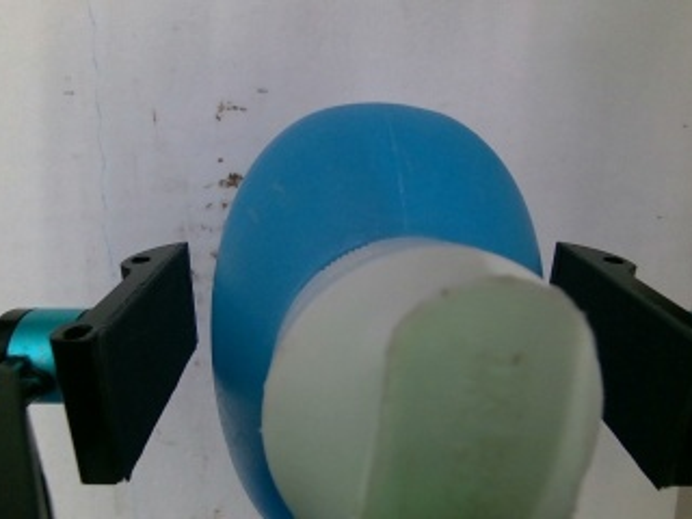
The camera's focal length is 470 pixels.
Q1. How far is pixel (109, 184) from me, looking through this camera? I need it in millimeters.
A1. 217

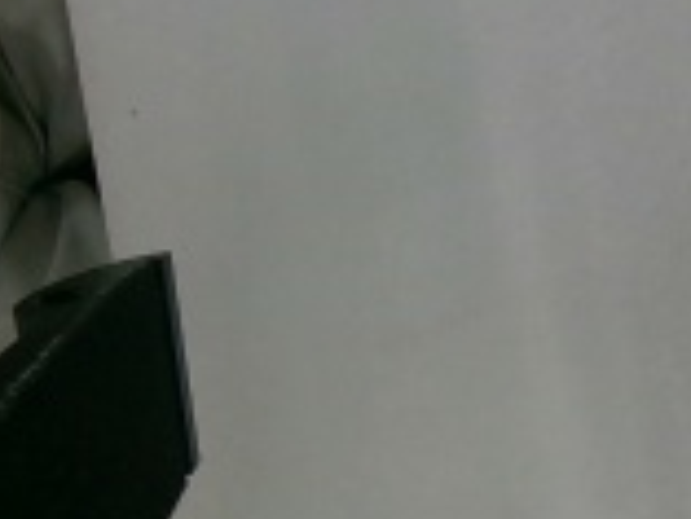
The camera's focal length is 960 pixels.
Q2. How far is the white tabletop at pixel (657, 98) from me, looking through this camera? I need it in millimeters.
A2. 222

